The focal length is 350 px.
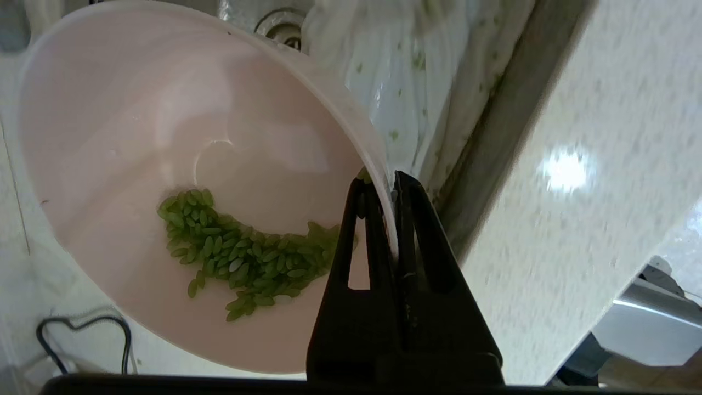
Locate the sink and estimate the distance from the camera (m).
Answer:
[285, 22], 0.476 m

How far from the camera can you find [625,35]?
0.624 feet

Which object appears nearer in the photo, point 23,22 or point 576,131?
point 576,131

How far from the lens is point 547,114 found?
215mm

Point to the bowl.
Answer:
(181, 181)

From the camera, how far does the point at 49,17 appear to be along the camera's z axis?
338 millimetres

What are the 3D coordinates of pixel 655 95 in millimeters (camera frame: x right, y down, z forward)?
(166, -56, 194)

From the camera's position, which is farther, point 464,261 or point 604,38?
point 464,261

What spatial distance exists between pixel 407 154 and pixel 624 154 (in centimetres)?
27.5

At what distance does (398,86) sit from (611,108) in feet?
0.902

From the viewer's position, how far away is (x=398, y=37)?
16.99 inches

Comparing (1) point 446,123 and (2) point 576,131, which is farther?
(1) point 446,123

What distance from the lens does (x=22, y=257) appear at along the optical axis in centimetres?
46.8

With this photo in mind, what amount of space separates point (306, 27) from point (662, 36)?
386 millimetres

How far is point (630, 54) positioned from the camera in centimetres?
19.2

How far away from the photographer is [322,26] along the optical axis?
44.7 cm

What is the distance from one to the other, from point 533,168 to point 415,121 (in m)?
0.243

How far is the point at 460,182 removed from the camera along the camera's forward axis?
1.488 ft

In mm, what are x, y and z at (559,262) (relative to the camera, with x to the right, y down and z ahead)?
(140, 44, 240)
